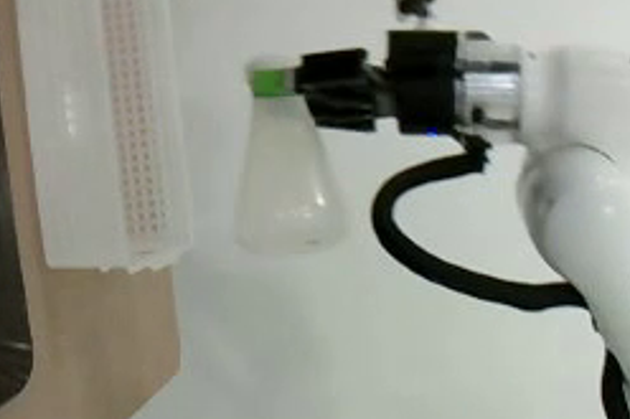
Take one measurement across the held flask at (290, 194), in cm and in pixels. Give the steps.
Actual size ~ 13.7 cm
Edge pixels: (290, 92), (290, 255)
Apparent size = 255 - 92 = 163 px
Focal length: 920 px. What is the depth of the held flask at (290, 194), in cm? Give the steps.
Depth = focal length * actual size / apparent size = 920 * 13.7 / 163 = 77.3 cm
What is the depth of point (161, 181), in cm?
89.4
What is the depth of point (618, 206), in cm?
68.6
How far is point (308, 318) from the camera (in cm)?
172.8
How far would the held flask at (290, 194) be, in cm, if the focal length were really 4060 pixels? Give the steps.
Depth = focal length * actual size / apparent size = 4060 * 13.7 / 163 = 341.2 cm
